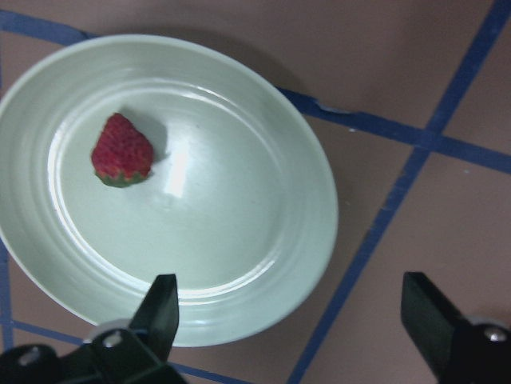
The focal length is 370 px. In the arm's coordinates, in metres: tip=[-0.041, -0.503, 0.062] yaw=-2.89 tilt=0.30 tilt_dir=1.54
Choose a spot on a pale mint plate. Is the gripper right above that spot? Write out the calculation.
Pale mint plate: at (233, 214)
Going straight down, the gripper lands at: (293, 205)
Gap right in the picture ~ -0.035 m
Gap up in the picture ~ -0.008 m
Picture right, in the arm's axes = (cos(yaw), sin(yaw)) = (cos(-2.89), sin(-2.89)) = (-0.969, -0.249)
Picture up, in the arm's axes = (-sin(yaw), cos(yaw)) = (0.249, -0.969)
Move = gap right * picture right + gap up * picture up = -0.035 * (-0.969, -0.249) + (-0.008) * (0.249, -0.969) = (0.032, 0.016) m
Goal = tip + move = (-0.041, -0.503) + (0.032, 0.016) = (-0.009, -0.487) m
Length of the move = sqrt(0.032**2 + 0.016**2) = 0.036 m
Lined up (within 0.02 m)? 0.036 >= 0.02, so no
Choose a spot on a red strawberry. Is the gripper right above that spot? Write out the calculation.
Red strawberry: at (121, 156)
Going straight down, the gripper lands at: (293, 205)
Gap right in the picture ~ -0.088 m
Gap up in the picture ~ 0.037 m
Picture right, in the arm's axes = (cos(yaw), sin(yaw)) = (cos(-2.89), sin(-2.89)) = (-0.969, -0.249)
Picture up, in the arm's axes = (-sin(yaw), cos(yaw)) = (0.249, -0.969)
Move = gap right * picture right + gap up * picture up = -0.088 * (-0.969, -0.249) + 0.037 * (0.249, -0.969) = (0.094, -0.014) m
Goal = tip + move = (-0.041, -0.503) + (0.094, -0.014) = (0.053, -0.517) m
Length of the move = sqrt(0.094**2 + (-0.014)**2) = 0.095 m
Lined up (within 0.02 m)? 0.095 >= 0.02, so no
